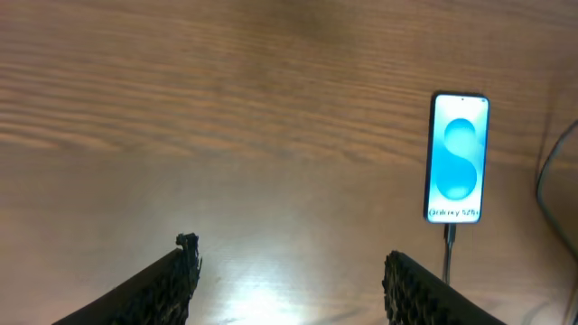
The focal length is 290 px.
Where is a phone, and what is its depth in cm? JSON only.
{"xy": [461, 108], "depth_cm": 35.5}
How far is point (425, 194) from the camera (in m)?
0.362
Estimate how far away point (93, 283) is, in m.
0.307
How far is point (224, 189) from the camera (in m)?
0.323
